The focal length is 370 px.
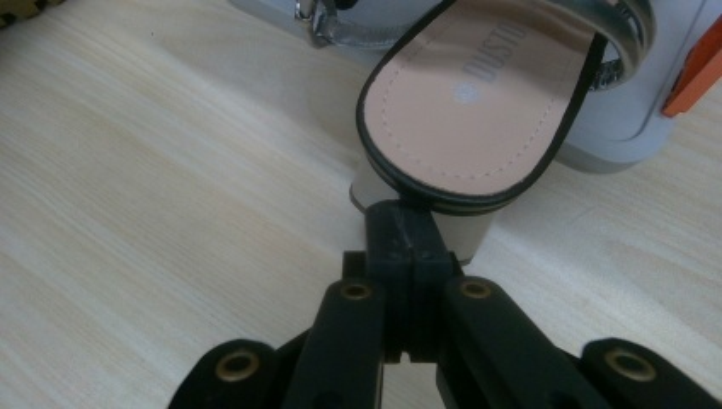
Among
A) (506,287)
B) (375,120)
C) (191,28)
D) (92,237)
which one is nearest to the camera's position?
(375,120)

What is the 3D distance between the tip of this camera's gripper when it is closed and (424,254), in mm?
33

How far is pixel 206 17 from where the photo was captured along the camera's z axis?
20.2 centimetres

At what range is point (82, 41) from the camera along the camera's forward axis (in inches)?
8.10

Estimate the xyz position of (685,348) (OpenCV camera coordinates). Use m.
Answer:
(0.128, 0.057, 0.145)

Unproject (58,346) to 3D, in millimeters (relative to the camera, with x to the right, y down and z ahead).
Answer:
(-136, 64, 166)

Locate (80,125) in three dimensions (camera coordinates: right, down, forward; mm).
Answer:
(-147, -42, 193)

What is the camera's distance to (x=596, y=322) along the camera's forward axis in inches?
5.89

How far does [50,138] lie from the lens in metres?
0.192

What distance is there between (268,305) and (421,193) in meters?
0.102

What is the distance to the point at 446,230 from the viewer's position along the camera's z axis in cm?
10.6

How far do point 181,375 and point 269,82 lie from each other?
0.468 feet

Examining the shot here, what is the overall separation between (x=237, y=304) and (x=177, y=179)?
6.8cm

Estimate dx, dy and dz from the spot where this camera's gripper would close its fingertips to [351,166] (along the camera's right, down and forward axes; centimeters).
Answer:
(-1.3, -2.4, 6.1)

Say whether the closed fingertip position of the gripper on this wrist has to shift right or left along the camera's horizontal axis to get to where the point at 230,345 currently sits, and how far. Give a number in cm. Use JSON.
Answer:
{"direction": "left", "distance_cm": 3.0}

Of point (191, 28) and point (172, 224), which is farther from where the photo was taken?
point (191, 28)

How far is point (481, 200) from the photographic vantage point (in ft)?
0.289

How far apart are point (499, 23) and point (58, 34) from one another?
0.236m

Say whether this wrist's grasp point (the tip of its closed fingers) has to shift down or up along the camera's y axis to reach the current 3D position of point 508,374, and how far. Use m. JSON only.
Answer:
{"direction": "down", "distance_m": 0.017}

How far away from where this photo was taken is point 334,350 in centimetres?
5.7

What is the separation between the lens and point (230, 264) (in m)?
0.168

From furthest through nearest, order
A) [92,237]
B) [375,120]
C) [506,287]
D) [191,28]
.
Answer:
1. [191,28]
2. [92,237]
3. [506,287]
4. [375,120]

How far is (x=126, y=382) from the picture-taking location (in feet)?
0.523

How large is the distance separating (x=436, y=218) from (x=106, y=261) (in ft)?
0.526

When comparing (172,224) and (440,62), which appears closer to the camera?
(440,62)

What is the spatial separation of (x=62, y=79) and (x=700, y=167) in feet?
1.045

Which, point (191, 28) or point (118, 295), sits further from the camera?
point (191, 28)
